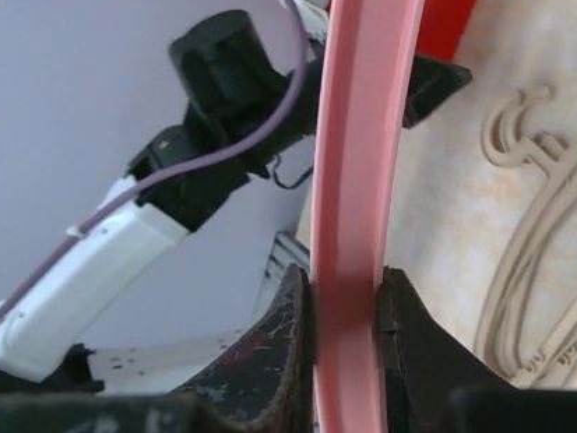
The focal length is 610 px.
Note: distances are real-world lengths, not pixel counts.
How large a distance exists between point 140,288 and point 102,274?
0.430m

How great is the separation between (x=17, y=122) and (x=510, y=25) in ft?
1.972

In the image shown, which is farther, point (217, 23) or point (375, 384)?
point (217, 23)

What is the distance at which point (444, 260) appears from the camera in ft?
2.229

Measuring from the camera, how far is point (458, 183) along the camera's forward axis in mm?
670

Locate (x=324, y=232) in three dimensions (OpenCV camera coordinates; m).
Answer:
(0.007, 0.003, 0.117)

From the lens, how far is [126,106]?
2.748 feet

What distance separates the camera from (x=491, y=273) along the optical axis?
61.8 cm

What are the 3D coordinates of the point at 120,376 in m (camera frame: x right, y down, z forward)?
(-0.165, 0.160, 0.643)

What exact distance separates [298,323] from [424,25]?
60.1 cm

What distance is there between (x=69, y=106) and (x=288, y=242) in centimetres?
37.0

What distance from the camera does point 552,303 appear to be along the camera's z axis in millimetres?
549

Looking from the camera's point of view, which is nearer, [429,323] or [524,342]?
[429,323]

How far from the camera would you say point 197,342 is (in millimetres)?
684

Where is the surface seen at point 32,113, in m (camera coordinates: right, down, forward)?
(-0.313, -0.128, 0.794)

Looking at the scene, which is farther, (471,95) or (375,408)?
(471,95)

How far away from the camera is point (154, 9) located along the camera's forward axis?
2.636 ft

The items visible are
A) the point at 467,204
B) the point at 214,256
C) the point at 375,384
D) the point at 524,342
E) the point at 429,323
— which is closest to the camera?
the point at 429,323

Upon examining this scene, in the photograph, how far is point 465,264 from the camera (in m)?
0.650

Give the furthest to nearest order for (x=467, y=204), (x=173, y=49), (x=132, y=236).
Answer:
1. (x=467, y=204)
2. (x=132, y=236)
3. (x=173, y=49)

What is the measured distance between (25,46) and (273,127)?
42.9cm

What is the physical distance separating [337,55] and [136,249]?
443mm

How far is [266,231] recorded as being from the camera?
100.2 cm
